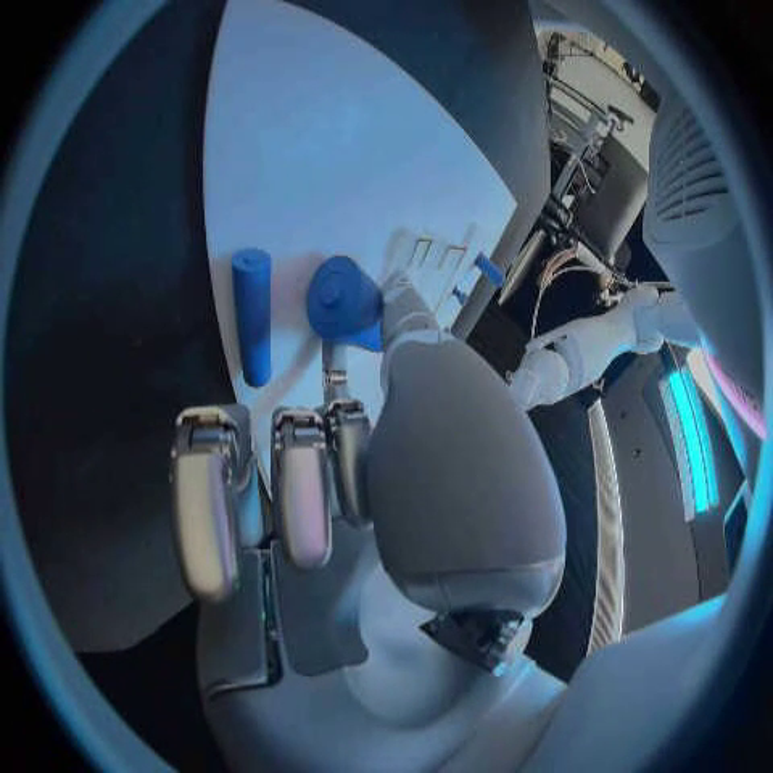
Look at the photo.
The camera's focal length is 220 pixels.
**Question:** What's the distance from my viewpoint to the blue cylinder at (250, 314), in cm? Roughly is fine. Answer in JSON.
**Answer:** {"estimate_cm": 7}

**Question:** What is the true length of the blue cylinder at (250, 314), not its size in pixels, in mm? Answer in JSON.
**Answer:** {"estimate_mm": 48}

